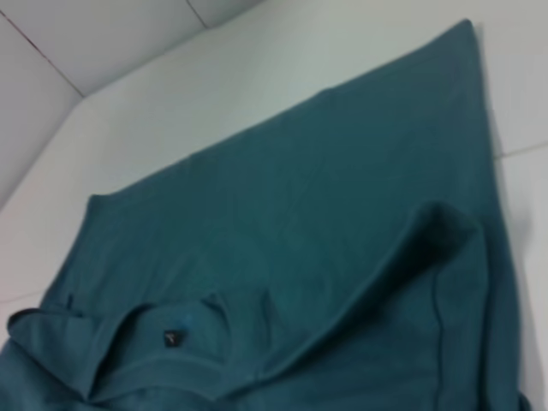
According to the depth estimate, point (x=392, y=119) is 473 millimetres from the camera.
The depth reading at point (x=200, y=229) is 532 millimetres.
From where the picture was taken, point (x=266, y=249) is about 447 millimetres away.
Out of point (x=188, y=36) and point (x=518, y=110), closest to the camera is point (x=518, y=110).
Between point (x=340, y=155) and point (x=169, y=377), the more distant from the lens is point (x=340, y=155).
